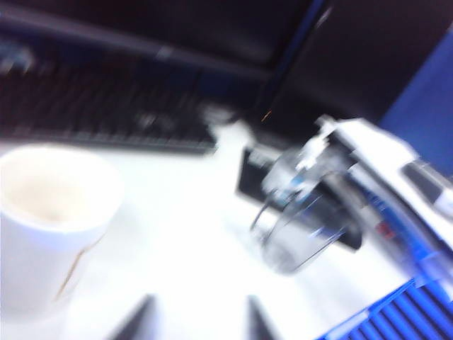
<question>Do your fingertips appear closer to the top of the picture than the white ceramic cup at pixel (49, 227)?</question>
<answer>No.</answer>
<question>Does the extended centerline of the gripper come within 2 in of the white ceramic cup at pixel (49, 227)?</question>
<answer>no</answer>
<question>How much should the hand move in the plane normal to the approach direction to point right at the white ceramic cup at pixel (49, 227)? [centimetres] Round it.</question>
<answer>Aligning the claw with the white ceramic cup at pixel (49, 227) in the end effector's frame takes 10 cm to the left and 5 cm down.</answer>
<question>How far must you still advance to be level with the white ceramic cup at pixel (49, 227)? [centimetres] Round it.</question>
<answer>The approach-axis offset between the TCP and the white ceramic cup at pixel (49, 227) is 9 cm.</answer>
